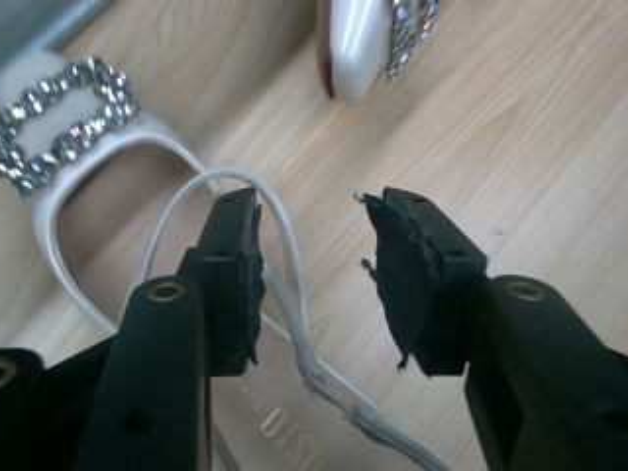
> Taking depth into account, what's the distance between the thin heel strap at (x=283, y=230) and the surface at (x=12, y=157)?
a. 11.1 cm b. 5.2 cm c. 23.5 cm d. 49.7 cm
a
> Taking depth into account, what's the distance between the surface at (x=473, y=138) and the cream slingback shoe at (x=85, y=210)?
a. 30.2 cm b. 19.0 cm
b
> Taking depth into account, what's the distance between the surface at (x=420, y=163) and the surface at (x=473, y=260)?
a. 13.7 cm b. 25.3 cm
a
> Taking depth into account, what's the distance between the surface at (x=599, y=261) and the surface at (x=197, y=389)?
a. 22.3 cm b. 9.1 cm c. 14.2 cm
a
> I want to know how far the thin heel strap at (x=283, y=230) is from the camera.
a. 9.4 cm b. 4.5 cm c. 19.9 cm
c
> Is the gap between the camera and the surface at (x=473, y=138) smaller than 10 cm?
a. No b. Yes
a
